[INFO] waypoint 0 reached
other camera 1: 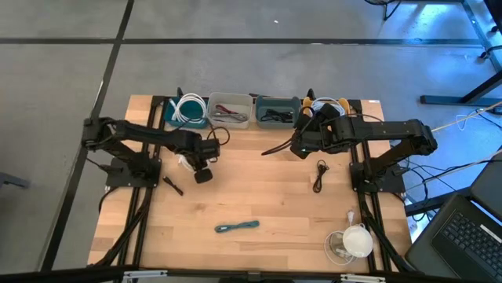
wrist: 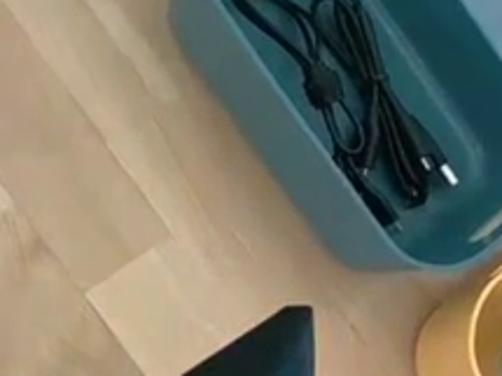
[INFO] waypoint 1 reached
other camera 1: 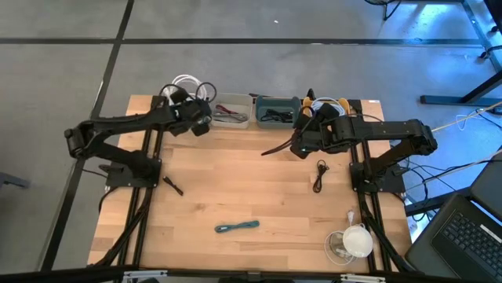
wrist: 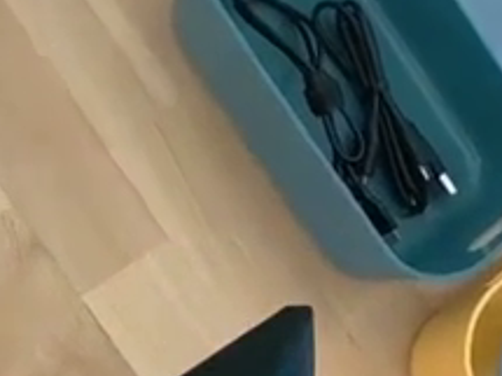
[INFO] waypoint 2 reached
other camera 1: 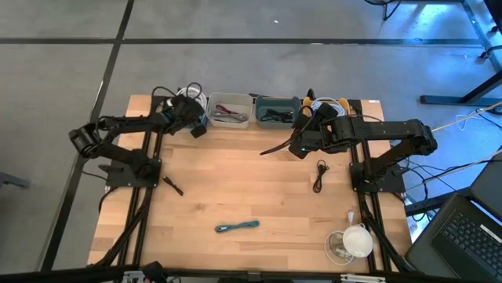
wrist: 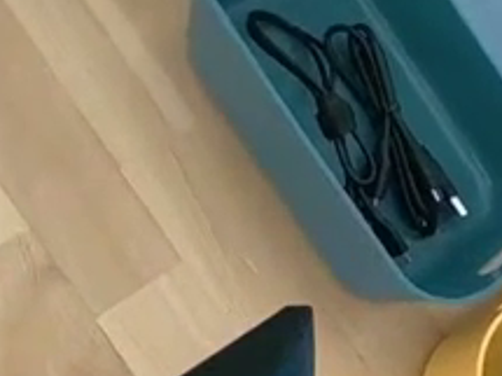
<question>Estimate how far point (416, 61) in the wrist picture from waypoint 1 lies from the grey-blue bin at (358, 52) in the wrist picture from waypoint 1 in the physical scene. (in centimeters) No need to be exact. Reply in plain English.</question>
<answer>Looks like 4cm.</answer>
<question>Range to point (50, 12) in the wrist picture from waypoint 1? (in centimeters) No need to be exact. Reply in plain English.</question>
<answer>Maybe 38cm.</answer>
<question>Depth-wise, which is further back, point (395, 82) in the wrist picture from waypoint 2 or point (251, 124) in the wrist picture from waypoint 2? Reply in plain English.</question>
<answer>That's point (395, 82) in the wrist picture from waypoint 2.</answer>
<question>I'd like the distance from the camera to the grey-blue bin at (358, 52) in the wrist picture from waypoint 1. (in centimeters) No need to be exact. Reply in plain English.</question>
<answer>Estimated at 41cm.</answer>
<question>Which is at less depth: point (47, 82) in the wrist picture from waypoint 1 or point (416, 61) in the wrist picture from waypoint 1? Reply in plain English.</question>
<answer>Should be point (47, 82) in the wrist picture from waypoint 1.</answer>
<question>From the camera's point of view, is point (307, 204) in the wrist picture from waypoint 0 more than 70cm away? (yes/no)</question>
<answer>No</answer>
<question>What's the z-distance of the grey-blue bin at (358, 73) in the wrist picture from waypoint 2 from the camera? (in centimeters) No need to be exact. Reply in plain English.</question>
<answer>41cm or so.</answer>
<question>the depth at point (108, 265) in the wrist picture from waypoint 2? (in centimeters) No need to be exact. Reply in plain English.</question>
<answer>I'd say 36cm.</answer>
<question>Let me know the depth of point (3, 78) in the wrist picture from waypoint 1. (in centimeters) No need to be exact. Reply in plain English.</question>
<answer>Looks like 37cm.</answer>
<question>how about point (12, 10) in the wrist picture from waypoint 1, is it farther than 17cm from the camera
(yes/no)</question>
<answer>Yes</answer>
